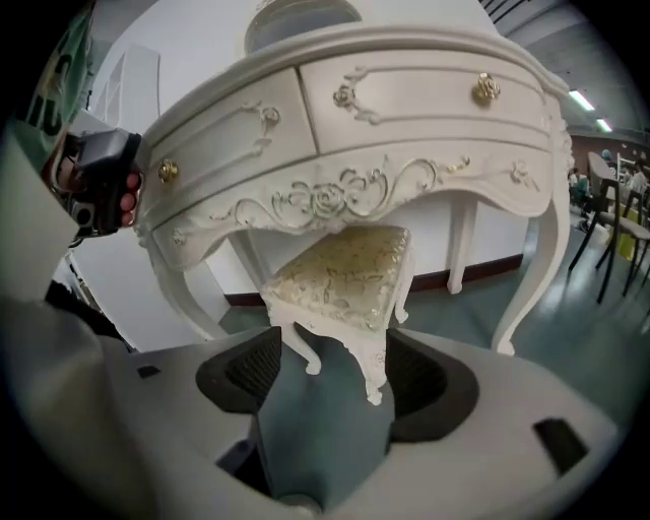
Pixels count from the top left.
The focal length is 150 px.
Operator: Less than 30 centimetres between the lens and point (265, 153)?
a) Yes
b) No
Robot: a
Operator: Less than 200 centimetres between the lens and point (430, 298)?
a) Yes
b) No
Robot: a
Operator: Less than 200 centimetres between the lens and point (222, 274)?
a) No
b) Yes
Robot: b
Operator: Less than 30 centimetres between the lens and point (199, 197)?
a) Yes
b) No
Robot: a
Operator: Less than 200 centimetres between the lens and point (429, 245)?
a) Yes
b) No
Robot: a
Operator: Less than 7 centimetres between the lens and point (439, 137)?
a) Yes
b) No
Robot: b
